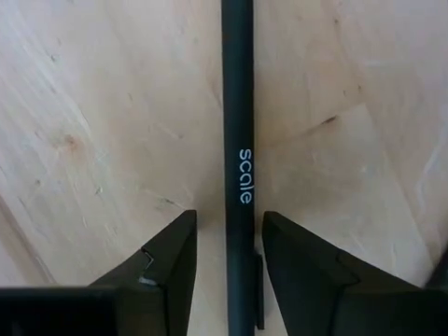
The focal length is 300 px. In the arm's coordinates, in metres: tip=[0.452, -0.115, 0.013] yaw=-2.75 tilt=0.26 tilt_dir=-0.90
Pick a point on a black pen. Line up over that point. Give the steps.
Black pen: at (237, 140)
Spot straight below the gripper: (231, 223)
Gap right in the image: about 0.001 m
Gap up in the image: about 0.030 m
Image right, in the arm's axes = (cos(yaw), sin(yaw)) = (cos(-2.75), sin(-2.75)) = (-0.924, -0.382)
Image up, in the arm's axes = (-sin(yaw), cos(yaw)) = (0.382, -0.924)
Move = gap right * image right + gap up * image up = 0.001 * (-0.924, -0.382) + 0.030 * (0.382, -0.924) = (0.011, -0.028) m
New position = tip + move = (0.452, -0.115) + (0.011, -0.028) = (0.463, -0.143) m
Length of the move = sqrt(0.011^2 + (-0.028)^2) = 0.030 m
Lined up before moving (within 0.02 m)? 0.030 >= 0.02, so no
